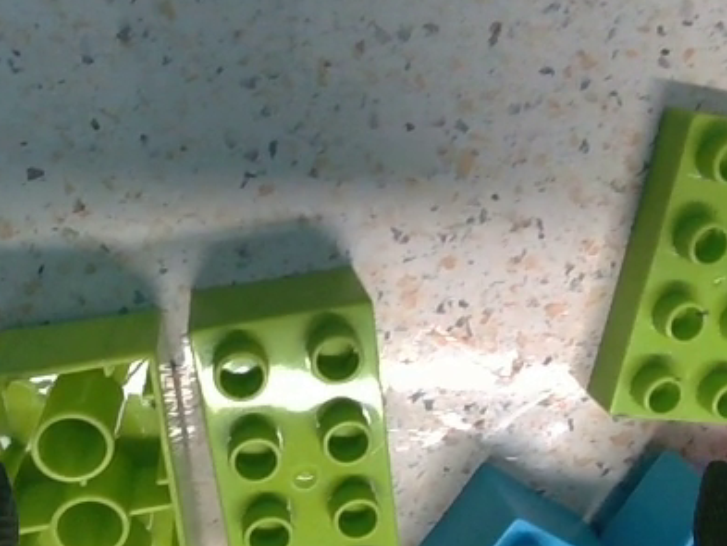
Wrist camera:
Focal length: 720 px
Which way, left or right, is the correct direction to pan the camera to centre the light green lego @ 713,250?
right
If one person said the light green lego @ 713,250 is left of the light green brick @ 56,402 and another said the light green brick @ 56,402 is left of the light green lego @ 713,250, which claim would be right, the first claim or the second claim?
the second claim
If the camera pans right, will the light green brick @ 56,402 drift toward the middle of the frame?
no
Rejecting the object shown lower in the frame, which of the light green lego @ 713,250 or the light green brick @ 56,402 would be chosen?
the light green lego
